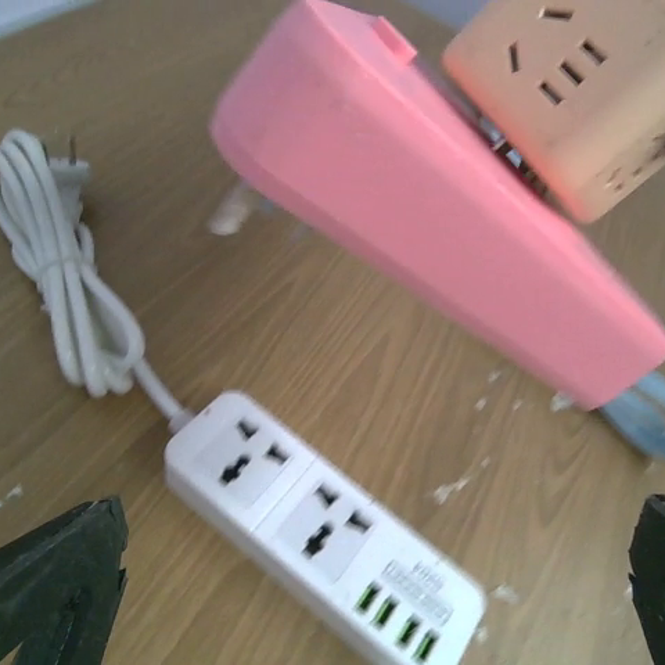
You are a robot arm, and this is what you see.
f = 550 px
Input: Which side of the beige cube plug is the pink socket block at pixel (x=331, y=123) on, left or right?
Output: left
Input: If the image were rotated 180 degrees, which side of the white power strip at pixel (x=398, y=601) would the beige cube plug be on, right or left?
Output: left
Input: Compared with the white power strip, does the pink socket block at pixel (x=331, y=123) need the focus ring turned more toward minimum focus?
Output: yes
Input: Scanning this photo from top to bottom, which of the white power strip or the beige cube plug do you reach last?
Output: the white power strip
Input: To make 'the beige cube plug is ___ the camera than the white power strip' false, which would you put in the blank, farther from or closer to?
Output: farther from
